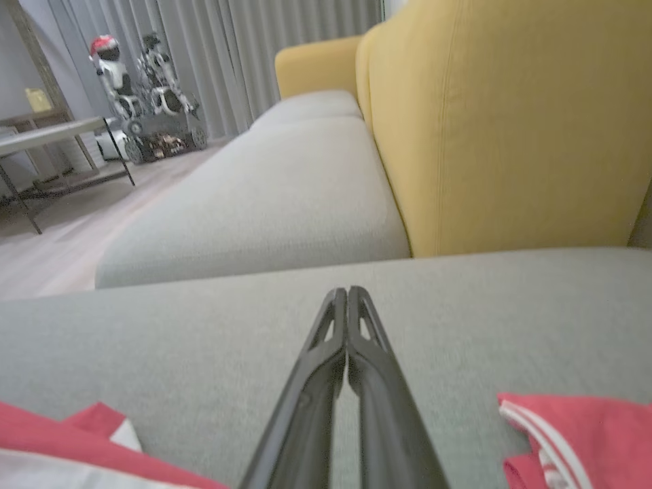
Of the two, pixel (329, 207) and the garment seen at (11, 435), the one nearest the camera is the garment seen at (11, 435).
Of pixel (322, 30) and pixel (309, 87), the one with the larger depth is pixel (322, 30).
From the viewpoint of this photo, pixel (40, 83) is 9.7 ft away.
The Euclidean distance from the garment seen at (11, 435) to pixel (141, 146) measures 11.1 ft.
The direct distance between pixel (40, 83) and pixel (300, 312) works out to 12.6 ft.
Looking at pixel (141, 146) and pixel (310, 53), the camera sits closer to pixel (310, 53).
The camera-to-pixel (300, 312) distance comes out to 1.0 ft.
